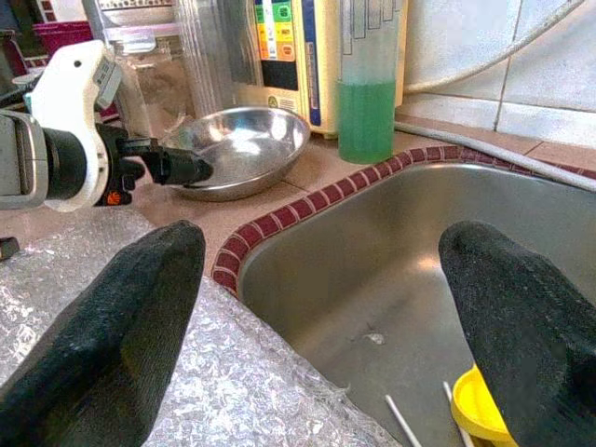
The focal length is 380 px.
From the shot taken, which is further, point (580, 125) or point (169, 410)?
point (580, 125)

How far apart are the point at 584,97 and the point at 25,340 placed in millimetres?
510

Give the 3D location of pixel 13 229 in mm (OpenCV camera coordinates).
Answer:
(-254, 11, 332)

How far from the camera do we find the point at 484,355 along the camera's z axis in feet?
0.262

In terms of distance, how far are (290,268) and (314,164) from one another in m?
0.131

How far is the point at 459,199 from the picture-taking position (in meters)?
0.417

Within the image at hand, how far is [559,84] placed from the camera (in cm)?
39.4

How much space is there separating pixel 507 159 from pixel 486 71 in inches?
5.09

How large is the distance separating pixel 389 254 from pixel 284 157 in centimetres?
16.8

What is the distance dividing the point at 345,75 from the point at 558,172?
222 mm

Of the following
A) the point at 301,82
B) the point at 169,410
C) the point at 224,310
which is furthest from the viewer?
the point at 301,82

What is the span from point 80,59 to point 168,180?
10.3 centimetres

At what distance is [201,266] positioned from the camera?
0.324ft

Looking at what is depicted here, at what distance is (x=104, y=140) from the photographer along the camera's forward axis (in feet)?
0.852

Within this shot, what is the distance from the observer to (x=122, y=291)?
0.065m

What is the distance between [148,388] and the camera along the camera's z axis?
67mm

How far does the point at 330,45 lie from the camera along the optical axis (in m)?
0.378

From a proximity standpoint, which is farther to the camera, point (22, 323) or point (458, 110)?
point (458, 110)

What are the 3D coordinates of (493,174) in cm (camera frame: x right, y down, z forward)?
(20.6, -4.5, 38.9)

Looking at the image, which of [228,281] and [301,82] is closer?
[228,281]

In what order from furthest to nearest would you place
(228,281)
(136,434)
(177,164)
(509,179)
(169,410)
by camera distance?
(509,179) → (177,164) → (228,281) → (169,410) → (136,434)

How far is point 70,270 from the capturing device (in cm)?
23.6

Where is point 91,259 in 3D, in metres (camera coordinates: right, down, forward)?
(-0.136, 0.028, 0.245)
